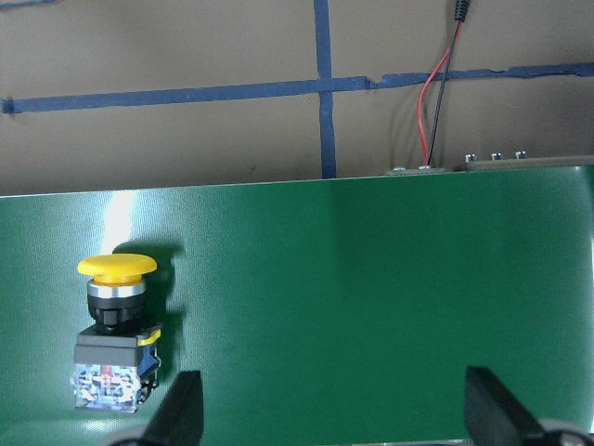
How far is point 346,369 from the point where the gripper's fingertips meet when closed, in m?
0.090

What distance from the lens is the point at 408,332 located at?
9.63 inches

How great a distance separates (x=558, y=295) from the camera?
9.55 inches

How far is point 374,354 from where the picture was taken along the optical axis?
0.245 meters

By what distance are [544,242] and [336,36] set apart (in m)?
0.197

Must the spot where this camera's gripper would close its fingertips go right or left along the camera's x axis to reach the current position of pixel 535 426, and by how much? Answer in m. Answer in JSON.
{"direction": "right", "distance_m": 0.049}

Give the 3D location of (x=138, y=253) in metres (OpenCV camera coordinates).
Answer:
(-0.093, 0.017, 0.250)

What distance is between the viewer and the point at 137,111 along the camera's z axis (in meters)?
0.319

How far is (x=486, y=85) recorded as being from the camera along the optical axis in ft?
1.019

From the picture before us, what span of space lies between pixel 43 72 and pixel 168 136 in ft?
0.349

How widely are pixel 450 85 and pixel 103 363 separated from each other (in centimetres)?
28.7

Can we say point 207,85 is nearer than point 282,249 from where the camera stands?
No

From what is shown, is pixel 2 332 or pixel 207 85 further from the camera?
pixel 207 85

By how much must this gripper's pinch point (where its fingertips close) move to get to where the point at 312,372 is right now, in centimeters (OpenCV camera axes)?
(-0.4, 2.7, 8.6)

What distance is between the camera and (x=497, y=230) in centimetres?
24.4

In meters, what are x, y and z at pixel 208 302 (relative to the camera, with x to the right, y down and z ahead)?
(-0.052, 0.046, 0.248)

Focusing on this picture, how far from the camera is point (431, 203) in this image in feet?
0.802

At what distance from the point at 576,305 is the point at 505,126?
0.134m

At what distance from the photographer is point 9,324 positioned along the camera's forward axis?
252mm

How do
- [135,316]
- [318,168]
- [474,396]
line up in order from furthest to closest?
1. [318,168]
2. [135,316]
3. [474,396]

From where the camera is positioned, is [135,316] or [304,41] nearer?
[135,316]

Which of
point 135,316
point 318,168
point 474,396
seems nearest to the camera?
point 474,396

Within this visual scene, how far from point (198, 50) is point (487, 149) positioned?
222 mm

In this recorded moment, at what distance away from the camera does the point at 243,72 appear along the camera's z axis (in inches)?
12.44

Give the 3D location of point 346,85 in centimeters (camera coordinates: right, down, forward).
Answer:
(3.5, -10.0, 31.3)

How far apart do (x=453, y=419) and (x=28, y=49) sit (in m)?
0.384

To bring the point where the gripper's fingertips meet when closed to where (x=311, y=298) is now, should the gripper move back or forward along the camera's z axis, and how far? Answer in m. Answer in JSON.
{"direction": "forward", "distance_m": 0.086}
